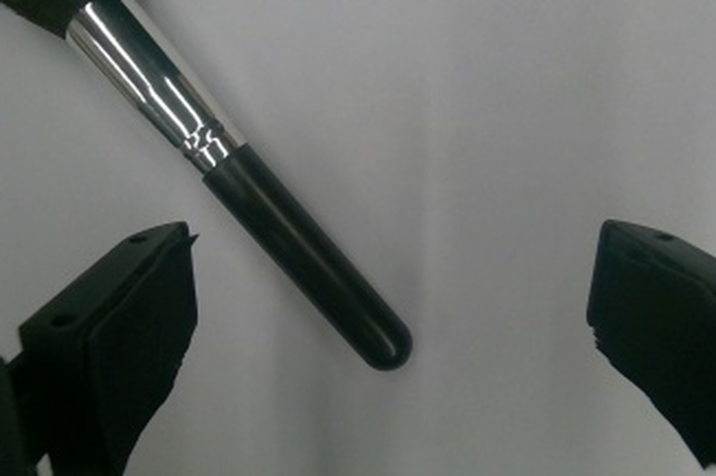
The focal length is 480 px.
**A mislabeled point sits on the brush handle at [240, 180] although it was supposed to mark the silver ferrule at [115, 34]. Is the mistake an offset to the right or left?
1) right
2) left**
1)

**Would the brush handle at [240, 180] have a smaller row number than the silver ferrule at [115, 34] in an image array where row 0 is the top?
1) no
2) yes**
1)

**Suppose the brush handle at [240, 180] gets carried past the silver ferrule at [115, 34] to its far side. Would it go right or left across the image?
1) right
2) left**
2)

